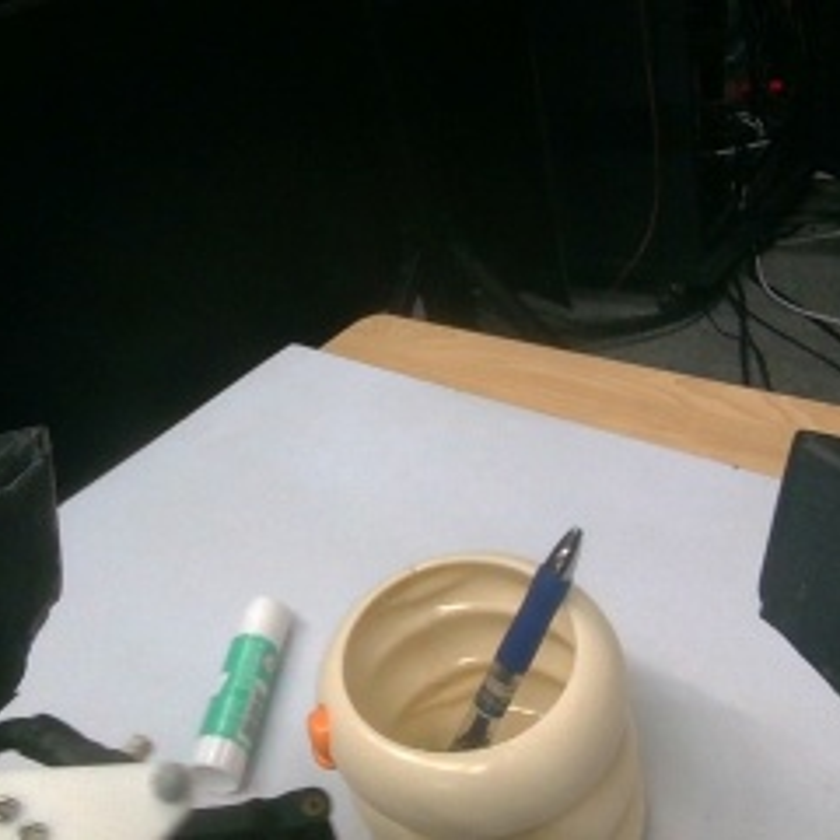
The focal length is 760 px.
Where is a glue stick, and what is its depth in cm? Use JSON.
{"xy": [253, 663], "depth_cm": 37.2}
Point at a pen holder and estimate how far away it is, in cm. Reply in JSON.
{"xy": [551, 782], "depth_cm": 21.5}
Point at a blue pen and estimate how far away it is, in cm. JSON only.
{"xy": [558, 572], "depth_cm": 25.0}
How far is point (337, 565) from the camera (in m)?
0.445
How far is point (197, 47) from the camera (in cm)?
123.0
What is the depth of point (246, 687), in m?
0.361
